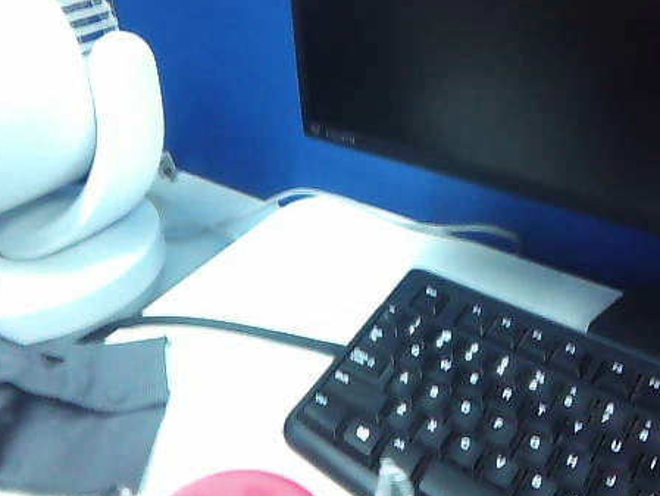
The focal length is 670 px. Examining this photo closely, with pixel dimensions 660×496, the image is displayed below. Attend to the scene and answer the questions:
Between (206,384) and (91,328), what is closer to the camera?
(206,384)

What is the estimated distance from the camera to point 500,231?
53.5 centimetres

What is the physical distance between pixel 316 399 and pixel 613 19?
0.246 metres

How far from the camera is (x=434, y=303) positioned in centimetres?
42.9

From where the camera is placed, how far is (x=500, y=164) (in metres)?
0.343

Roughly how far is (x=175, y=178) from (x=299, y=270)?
0.284m

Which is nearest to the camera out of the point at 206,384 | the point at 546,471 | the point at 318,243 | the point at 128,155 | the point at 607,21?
the point at 607,21

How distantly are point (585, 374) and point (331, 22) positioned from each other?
23.8 cm

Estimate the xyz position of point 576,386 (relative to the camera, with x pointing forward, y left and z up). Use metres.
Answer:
(0.372, -0.135, -0.075)

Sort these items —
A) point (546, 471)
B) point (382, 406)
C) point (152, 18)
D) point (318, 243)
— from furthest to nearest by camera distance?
1. point (152, 18)
2. point (318, 243)
3. point (382, 406)
4. point (546, 471)

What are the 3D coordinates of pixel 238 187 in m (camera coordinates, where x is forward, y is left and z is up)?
(0.714, 0.098, 0.065)

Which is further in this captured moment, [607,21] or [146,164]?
[146,164]

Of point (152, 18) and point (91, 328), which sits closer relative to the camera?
point (91, 328)

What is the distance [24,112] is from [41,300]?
0.485ft

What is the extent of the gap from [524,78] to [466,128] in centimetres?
4.3

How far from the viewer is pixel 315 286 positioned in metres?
0.503

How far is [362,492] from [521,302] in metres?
0.195

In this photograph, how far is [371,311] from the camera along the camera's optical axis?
0.478 metres

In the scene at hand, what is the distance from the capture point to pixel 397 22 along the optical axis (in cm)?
33.1

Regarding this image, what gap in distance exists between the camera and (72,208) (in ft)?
1.657

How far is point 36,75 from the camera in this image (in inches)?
16.62

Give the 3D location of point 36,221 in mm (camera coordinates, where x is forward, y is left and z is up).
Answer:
(530, 235, 21)

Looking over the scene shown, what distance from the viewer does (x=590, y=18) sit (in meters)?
0.277
